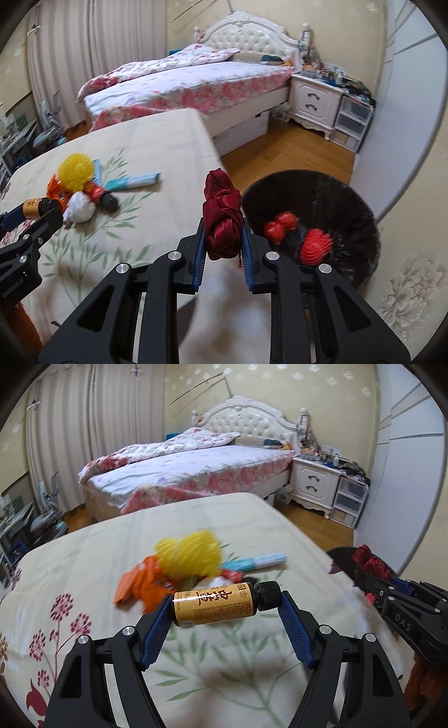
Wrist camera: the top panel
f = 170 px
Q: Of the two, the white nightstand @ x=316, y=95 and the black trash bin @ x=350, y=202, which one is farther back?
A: white nightstand
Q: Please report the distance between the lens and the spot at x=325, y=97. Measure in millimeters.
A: 1267
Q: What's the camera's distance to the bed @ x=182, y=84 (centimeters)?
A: 71.9
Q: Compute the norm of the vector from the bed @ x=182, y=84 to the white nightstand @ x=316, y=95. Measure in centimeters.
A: 127.3
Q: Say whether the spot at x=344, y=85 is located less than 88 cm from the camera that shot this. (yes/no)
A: No.
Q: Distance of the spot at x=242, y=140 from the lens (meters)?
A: 1.339
